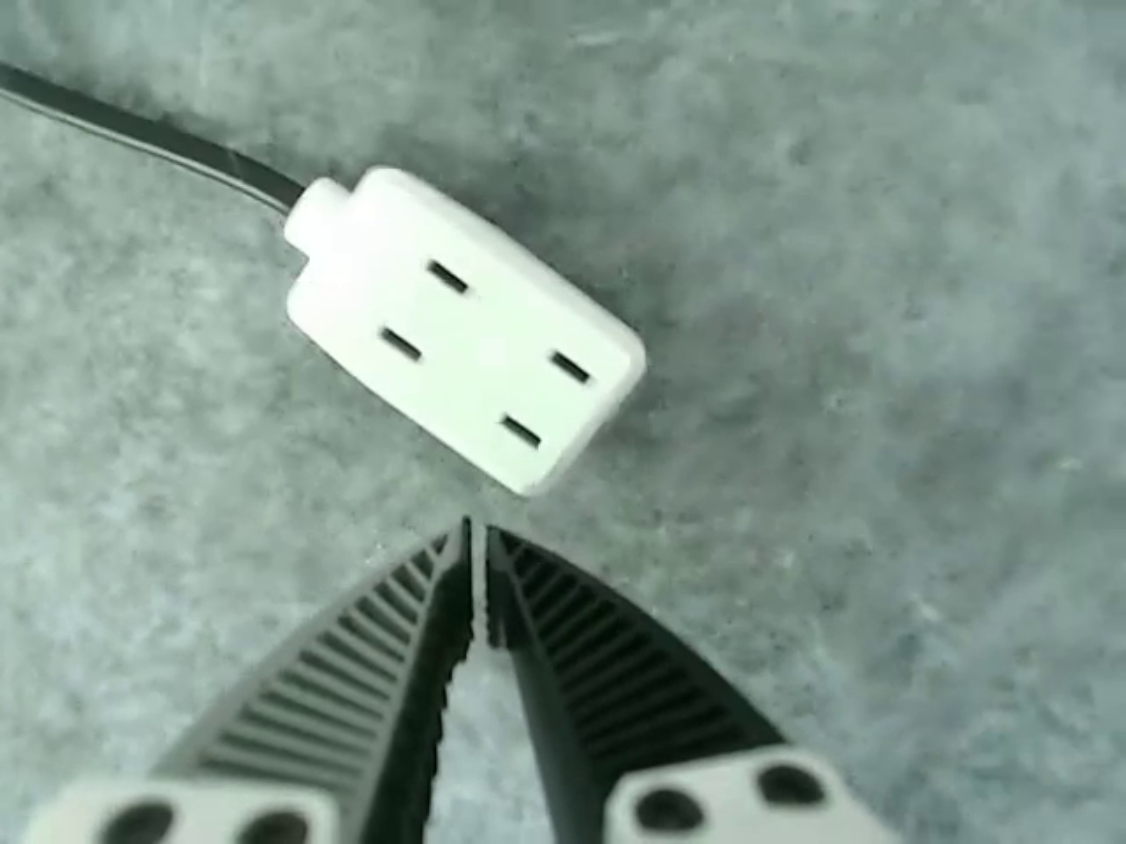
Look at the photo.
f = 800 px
### Determine whether the white outlet block is narrower than 4 cm. Write 1 for yes and 0 for no.
1

### i need the depth for the white outlet block
(in centimeters)
11.1 cm

### The white outlet block: how long (centimeters)?
5.1 cm

